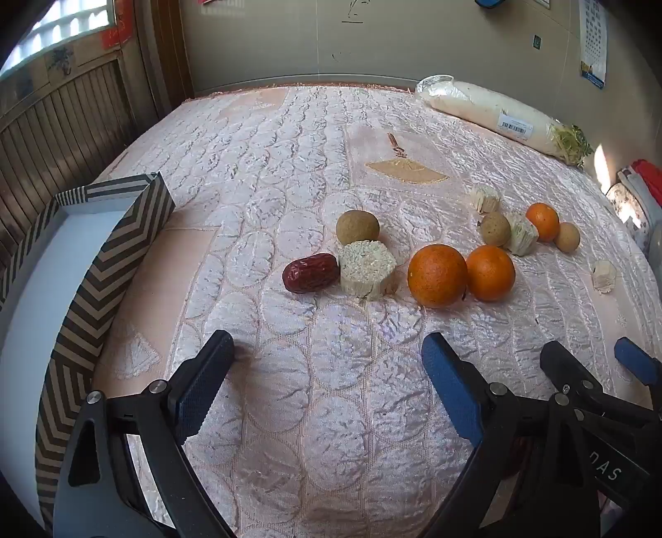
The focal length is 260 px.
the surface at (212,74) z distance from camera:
51.0 centimetres
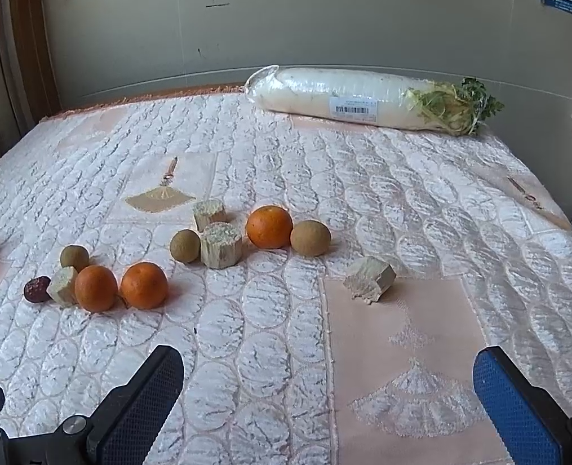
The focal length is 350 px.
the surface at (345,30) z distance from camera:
67.9 centimetres
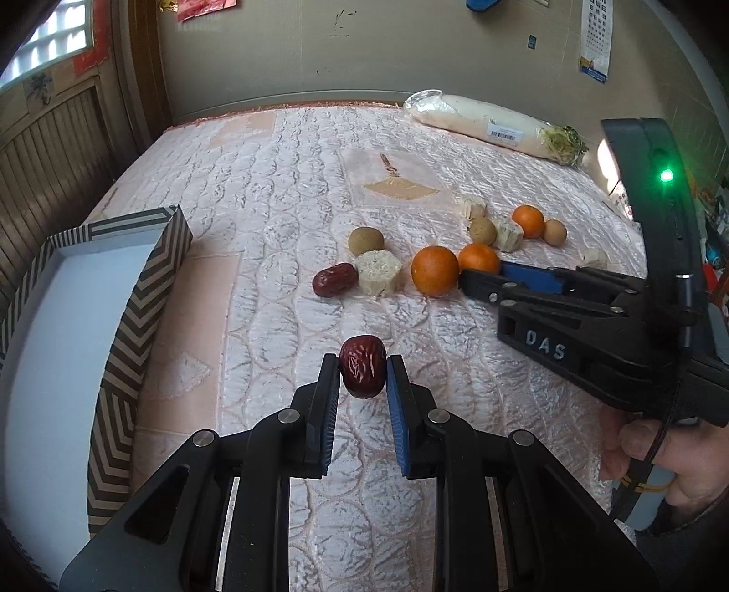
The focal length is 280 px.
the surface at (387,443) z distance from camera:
12.7 centimetres
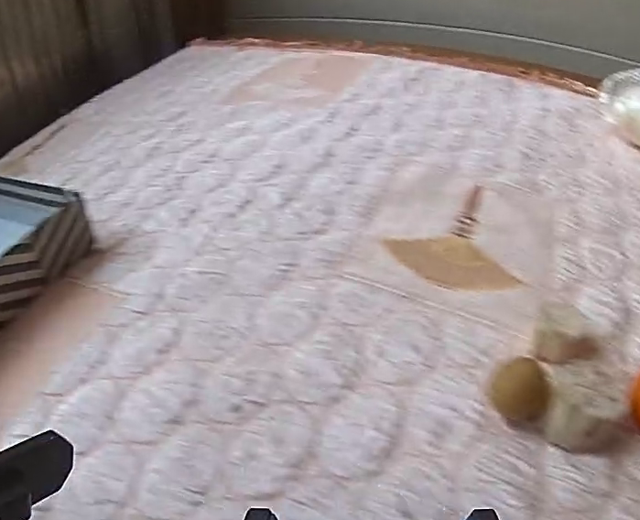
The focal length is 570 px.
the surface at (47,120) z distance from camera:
64.9 centimetres
